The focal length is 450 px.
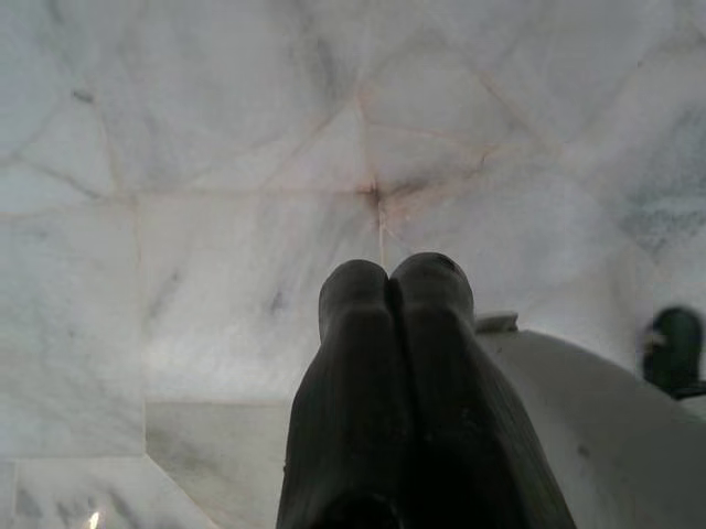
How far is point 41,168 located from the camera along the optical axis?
65.1 centimetres

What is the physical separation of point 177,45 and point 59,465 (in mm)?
646

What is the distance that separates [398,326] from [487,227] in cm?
56.5

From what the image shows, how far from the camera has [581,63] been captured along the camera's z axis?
0.59 meters

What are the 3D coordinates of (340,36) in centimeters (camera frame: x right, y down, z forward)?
(-2.2, -30.8, 60.8)

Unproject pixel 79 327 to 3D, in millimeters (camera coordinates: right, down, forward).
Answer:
(-410, 95, 663)

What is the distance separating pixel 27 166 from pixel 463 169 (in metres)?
0.63

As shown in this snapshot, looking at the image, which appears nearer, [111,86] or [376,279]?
[376,279]

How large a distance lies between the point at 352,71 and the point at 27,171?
1.620 feet

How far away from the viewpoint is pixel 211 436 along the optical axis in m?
0.66

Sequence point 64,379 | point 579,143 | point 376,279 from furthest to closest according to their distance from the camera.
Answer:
point 64,379 > point 579,143 > point 376,279

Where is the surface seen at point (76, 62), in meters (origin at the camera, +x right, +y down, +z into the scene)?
(-0.400, -0.288, 0.639)

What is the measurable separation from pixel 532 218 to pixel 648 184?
0.517 ft

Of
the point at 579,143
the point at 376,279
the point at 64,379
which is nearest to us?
the point at 376,279

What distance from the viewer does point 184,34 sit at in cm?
62.4

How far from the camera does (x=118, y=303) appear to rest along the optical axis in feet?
2.15

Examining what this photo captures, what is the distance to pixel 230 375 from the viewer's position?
650 millimetres

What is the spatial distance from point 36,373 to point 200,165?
0.40 meters

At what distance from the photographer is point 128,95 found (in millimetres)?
636

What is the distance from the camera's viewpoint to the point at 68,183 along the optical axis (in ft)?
2.13

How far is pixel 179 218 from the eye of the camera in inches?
25.20

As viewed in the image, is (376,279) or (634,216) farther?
(634,216)
